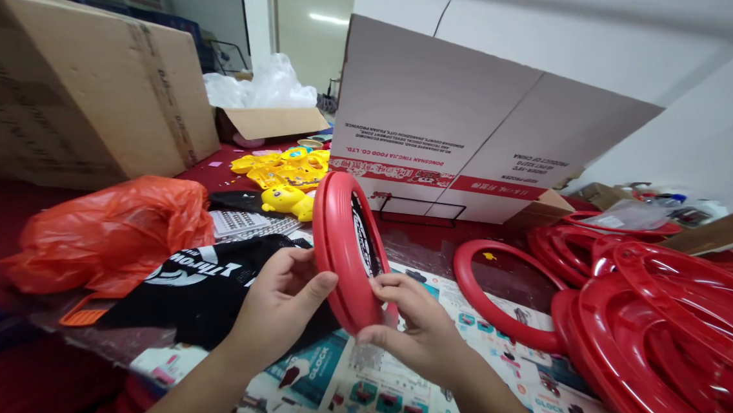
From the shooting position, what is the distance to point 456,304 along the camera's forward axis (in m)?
0.413

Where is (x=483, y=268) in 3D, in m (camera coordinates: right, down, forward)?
(0.292, 0.201, 0.513)

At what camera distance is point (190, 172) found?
0.621 metres

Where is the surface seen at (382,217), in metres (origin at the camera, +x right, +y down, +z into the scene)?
(0.049, 0.039, 0.601)

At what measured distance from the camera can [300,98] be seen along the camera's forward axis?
89.9 cm

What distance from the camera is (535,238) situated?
577 mm

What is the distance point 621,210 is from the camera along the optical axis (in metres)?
0.710

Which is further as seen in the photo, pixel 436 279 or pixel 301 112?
pixel 301 112

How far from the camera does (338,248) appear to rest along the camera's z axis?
192mm

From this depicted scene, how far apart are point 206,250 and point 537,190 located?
0.761 metres

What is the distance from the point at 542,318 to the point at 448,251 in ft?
0.784

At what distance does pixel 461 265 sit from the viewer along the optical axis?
1.564 ft

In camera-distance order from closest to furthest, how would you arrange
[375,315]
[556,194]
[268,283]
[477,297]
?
[268,283]
[375,315]
[477,297]
[556,194]

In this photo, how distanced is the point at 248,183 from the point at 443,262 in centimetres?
59.5

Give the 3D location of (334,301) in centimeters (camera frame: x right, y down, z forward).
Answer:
(-2.6, 10.6, 18.7)

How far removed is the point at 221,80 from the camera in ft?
2.494

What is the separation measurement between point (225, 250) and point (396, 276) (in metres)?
0.305

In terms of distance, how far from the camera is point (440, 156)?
0.438 meters

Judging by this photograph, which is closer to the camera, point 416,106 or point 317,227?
point 317,227

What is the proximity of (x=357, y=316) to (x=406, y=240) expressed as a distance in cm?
36.6

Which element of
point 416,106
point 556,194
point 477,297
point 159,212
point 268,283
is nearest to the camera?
point 268,283

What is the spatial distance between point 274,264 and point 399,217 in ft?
1.520

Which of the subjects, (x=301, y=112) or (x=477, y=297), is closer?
(x=477, y=297)
